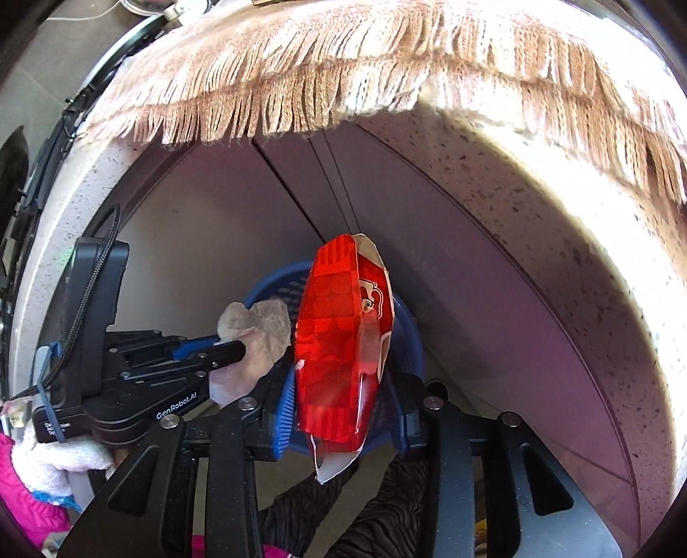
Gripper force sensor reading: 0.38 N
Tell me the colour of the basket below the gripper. The basket is blue.
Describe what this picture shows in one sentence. A black gripper holds a crumpled red packet over a blue basket on the floor, beside a speckled countertop edged with a fringed cloth.
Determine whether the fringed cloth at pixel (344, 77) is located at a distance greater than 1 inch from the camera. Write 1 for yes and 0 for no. 1
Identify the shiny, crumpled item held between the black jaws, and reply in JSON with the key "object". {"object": "packet"}
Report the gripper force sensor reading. The gripper force sensor reads 0.38 N.
